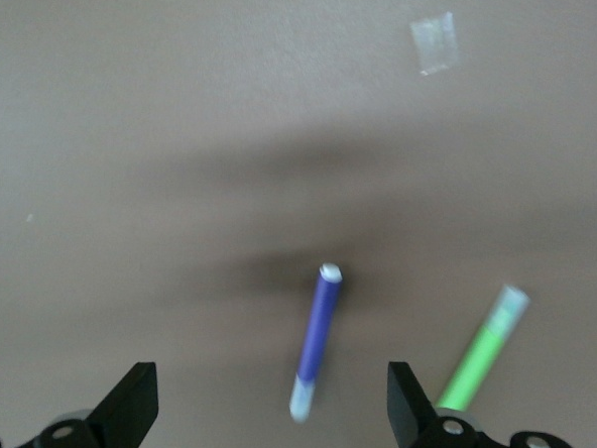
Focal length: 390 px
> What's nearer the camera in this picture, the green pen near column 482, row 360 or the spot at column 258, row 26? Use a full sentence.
Between the spot at column 258, row 26 and the green pen near column 482, row 360, the nearer to the camera turns out to be the spot at column 258, row 26.
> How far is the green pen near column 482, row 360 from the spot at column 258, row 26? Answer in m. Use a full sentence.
The Euclidean distance from the green pen near column 482, row 360 to the spot at column 258, row 26 measures 0.28 m.
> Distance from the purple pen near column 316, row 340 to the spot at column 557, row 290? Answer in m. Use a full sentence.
The vector from the spot at column 557, row 290 to the purple pen near column 316, row 340 has a length of 0.18 m.
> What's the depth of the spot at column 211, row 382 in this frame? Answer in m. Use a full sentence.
The picture puts the spot at column 211, row 382 at a depth of 0.32 m.
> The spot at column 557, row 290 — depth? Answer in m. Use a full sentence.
Measured from the camera, the spot at column 557, row 290 is 0.28 m away.
